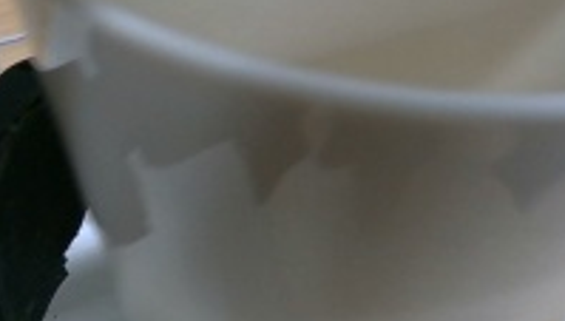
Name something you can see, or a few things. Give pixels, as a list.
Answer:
- open white paper cup (407,151)

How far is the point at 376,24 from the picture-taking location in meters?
0.12

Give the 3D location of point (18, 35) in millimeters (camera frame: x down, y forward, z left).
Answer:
(-45, 219, 95)

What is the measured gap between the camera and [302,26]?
11.6 centimetres

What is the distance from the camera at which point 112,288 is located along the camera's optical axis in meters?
0.14

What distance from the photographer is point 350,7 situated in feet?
0.38

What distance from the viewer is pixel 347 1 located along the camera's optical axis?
4.51 inches

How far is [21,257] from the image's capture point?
0.257 feet

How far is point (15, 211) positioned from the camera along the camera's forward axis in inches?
3.01

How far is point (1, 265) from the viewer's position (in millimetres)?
74

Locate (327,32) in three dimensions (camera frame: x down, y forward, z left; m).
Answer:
(-0.025, 0.117, -0.009)
